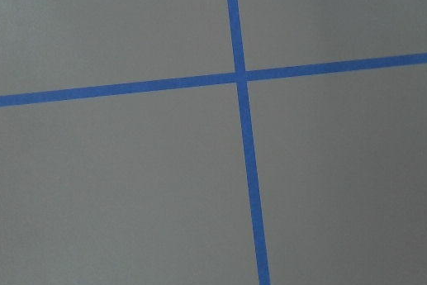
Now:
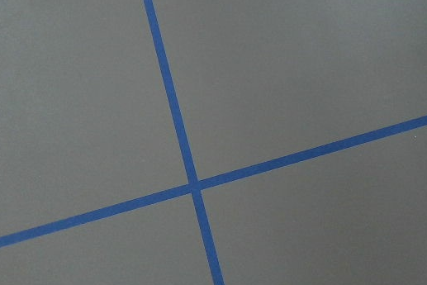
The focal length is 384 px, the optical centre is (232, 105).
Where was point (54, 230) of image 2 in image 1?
[82, 96]
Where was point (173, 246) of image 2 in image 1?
[209, 134]
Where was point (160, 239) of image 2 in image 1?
[196, 125]
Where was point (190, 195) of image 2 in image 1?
[234, 84]
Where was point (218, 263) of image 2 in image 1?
[254, 159]
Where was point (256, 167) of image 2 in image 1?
[310, 67]
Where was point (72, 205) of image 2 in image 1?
[104, 73]
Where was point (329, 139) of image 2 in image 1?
[395, 51]
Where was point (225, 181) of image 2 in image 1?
[274, 76]
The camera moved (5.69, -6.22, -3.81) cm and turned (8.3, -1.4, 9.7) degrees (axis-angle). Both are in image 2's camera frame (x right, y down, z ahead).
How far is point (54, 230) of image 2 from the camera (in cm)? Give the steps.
In image 1: (82, 96)
Lens distortion: small
Corrected for the turn = (82, 96) rotated by (-8.3, 1.4, -9.7) degrees = (96, 176)
Shift in y = 176 - 230 = -54 px
Pixels from centre = 176 - 105 = 71 px
Depth = (focal length * move down - pixels from centre * move ahead) / shift = (384 * (-6.22) - 71 * (-3.81)) / (-54) = (-2388.48 - (-270.51)) / (-54) = -2117.97 / (-54) = 39.2 cm
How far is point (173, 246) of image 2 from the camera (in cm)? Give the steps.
In image 1: (209, 134)
Lens distortion: small
Corrected for the turn = (209, 134) rotated by (-8.3, 1.4, -9.7) degrees = (228, 193)
Shift in x = 228 - 173 = 55 px
Pixels from centre = 228 - 232 = -4 px
Depth = (focal length * move right - pixels from centre * move ahead) / shift = (384 * 5.69 - (-4) * (-3.81)) / 55 = (2184.96 - 15.24) / 55 = 2169.72 / 55 = 39.4 cm
